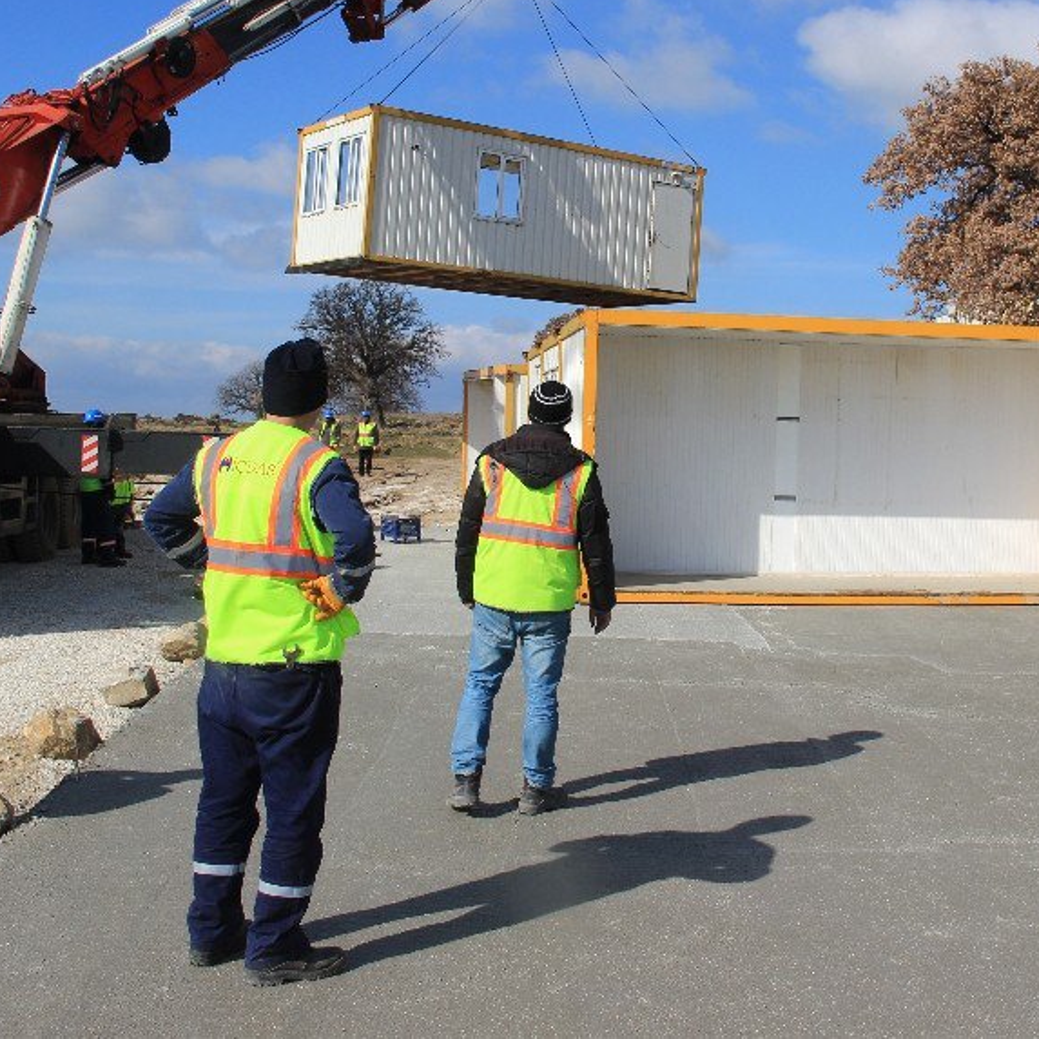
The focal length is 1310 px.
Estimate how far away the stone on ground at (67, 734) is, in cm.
639.5
